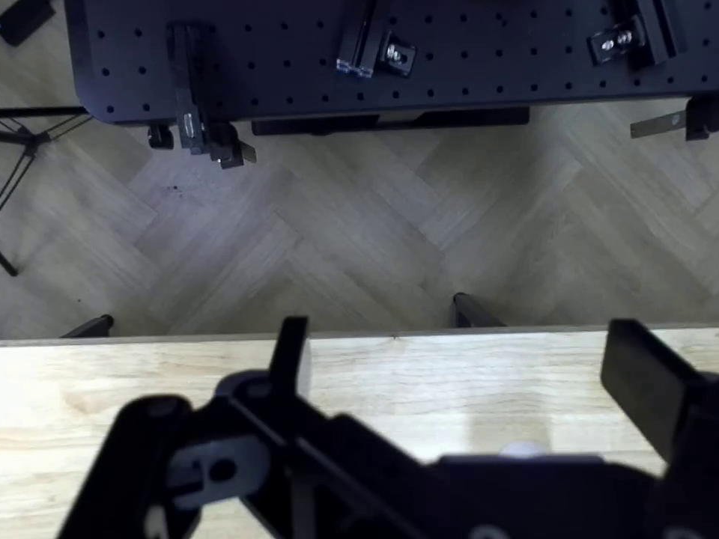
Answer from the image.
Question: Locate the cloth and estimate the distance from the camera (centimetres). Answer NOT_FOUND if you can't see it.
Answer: NOT_FOUND

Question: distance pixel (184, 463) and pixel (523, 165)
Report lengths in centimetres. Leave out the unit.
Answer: 127.3

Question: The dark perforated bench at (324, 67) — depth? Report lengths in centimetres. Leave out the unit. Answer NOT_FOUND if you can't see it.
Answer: 52.7

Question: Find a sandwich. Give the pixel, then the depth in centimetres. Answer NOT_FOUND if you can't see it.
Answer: NOT_FOUND

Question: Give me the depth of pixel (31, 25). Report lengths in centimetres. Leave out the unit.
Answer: 117.0

